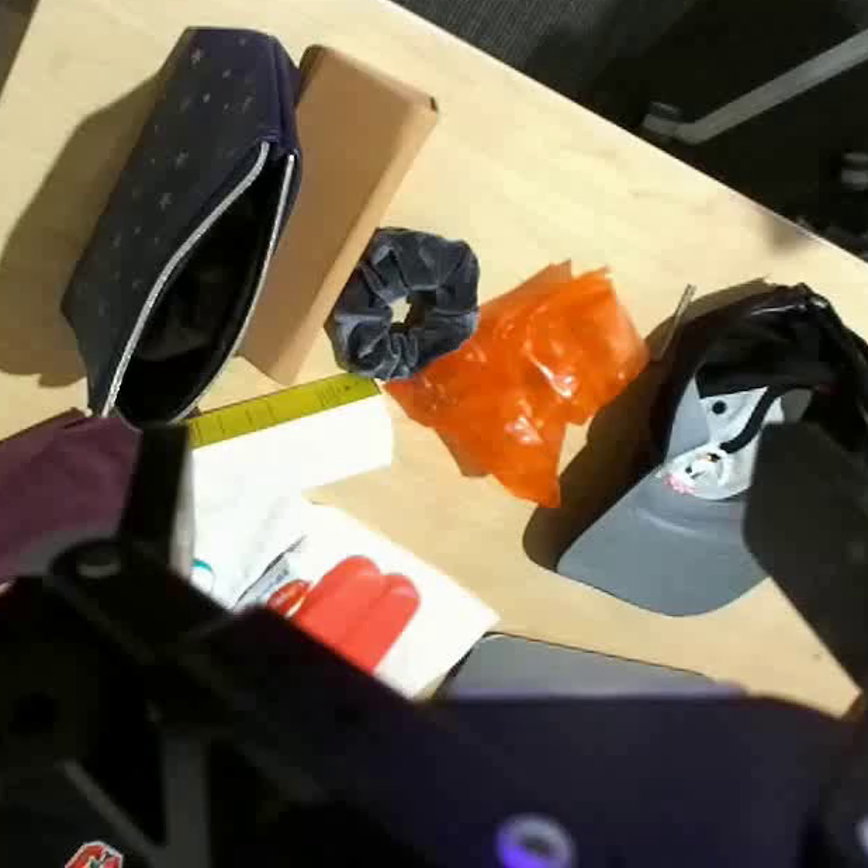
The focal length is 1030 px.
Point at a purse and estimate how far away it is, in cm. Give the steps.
Pixel: (189, 192)
Edges: (108, 416), (274, 37)
Apparent span = √((274 - 108)² + (416 - 37)²) = 414 px
Real span ≈ 19.0 cm
Depth = focal length · real span / apparent span = 1030 · 19.0 / 414 = 47.3 cm
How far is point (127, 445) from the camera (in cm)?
61.0
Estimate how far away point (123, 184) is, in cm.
52.1
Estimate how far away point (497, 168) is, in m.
0.576
